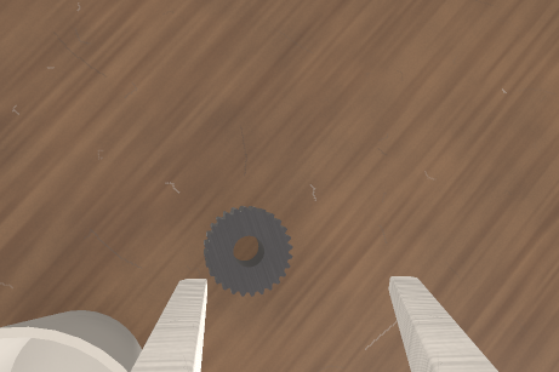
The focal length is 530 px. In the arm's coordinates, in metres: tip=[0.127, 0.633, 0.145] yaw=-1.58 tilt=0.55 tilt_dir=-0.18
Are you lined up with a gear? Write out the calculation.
Gear: at (255, 267)
Going straight down, the gripper lands at: (244, 235)
Offset right in the image: about 0.003 m
Offset up in the image: about -0.011 m
Image right, in the arm's axes = (cos(yaw), sin(yaw)) = (cos(-1.58), sin(-1.58)) = (-0.009, -1.000)
Image up, in the arm's axes = (-sin(yaw), cos(yaw)) = (1.000, -0.009)
Move = offset right * image right + offset up * image up = 0.003 * (-0.009, -1.000) + (-0.011) * (1.000, -0.009) = (-0.011, -0.003) m
Goal = tip + move = (0.127, 0.633) + (-0.011, -0.003) = (0.116, 0.630) m
Distance to move = sqrt((-0.011)^2 + (-0.003)^2) = 0.011 m
Lined up (within 0.02 m)? 0.011 < 0.02, so yes
